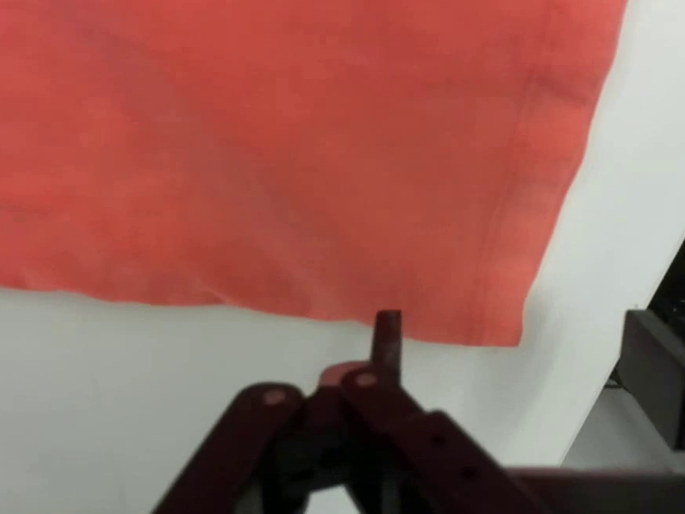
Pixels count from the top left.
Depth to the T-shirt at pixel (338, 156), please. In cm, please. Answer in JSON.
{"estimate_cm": 15.4}
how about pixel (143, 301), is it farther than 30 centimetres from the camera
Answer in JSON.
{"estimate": false}
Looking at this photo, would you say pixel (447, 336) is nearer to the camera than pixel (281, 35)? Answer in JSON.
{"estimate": false}
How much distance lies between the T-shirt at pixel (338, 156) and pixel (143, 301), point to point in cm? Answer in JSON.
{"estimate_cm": 7.2}
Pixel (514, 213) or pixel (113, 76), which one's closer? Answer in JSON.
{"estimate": "pixel (113, 76)"}
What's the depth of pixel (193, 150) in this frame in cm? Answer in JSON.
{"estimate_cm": 15.2}
